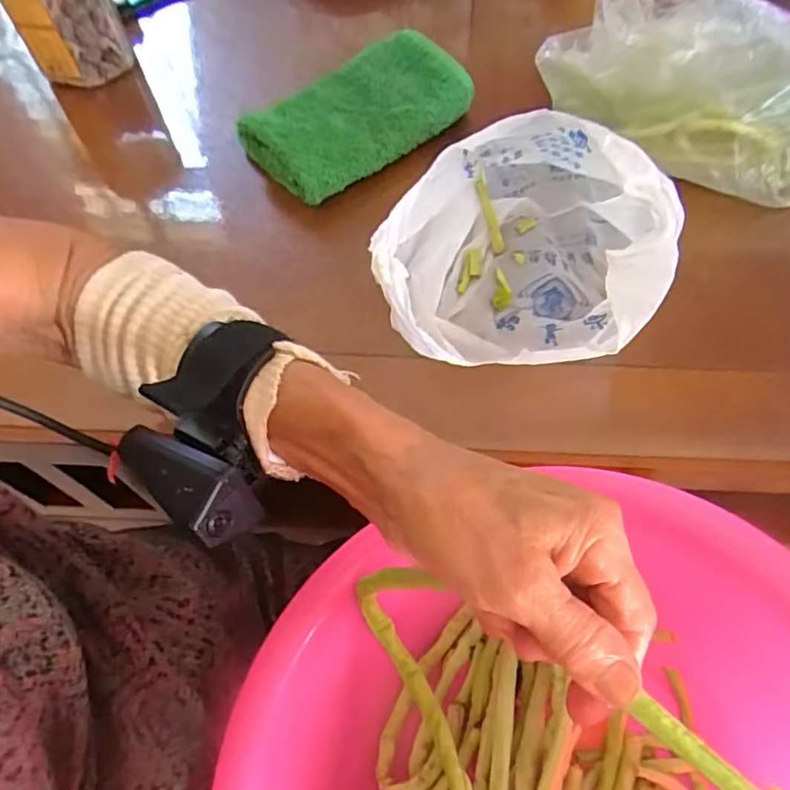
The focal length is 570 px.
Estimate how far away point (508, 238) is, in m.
0.33
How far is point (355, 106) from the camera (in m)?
0.48
